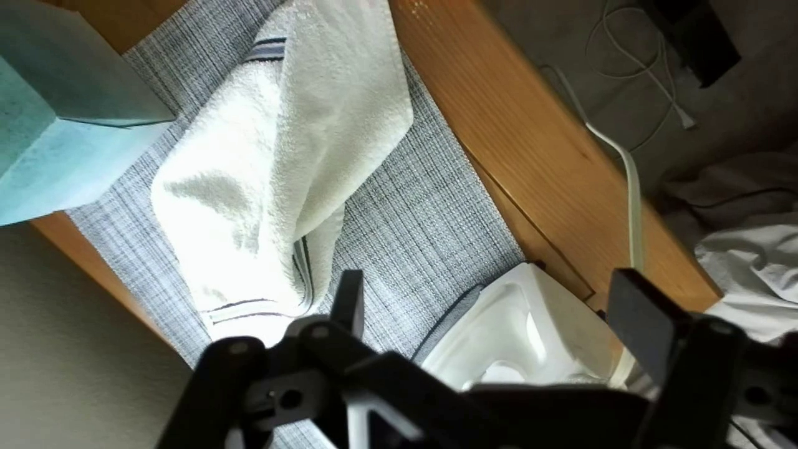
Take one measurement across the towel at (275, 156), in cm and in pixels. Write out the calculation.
True span ≈ 14.3 cm
Endpoints: (196, 116), (350, 195)
Span in pixels = √((350 − 196)² + (195 − 116)²) = 173 px
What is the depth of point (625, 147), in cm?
99.8
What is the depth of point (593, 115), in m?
0.991
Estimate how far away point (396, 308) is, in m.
0.427
